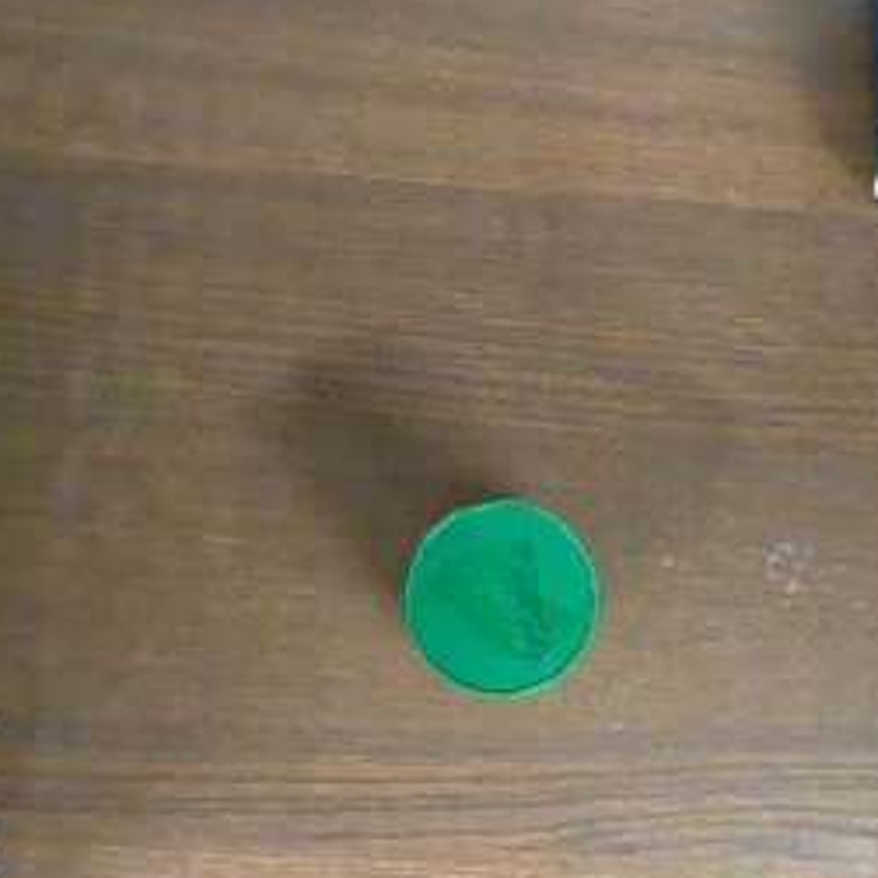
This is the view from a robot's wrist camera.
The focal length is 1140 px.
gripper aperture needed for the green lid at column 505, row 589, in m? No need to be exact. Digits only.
0.06
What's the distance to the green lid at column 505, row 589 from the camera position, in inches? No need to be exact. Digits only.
15
